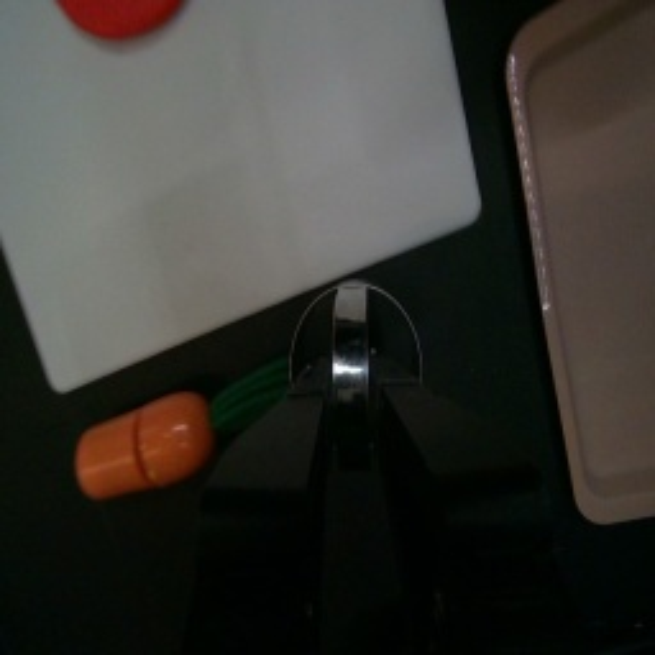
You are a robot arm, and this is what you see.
Prompt: If I drew a straight line from the surface at (246, 346) to the surface at (385, 246), how long would it be? Reply in plain English.
Response: Looks like 9.7 centimetres.

Prompt: Depth of the surface at (561, 451) from the viewer? Reply in plain English.
Response: It's 23.8 centimetres away.

Prompt: I want to know how far the surface at (246, 346) is from the camera. Reply in plain English.
Response: Close to 25.3 centimetres.

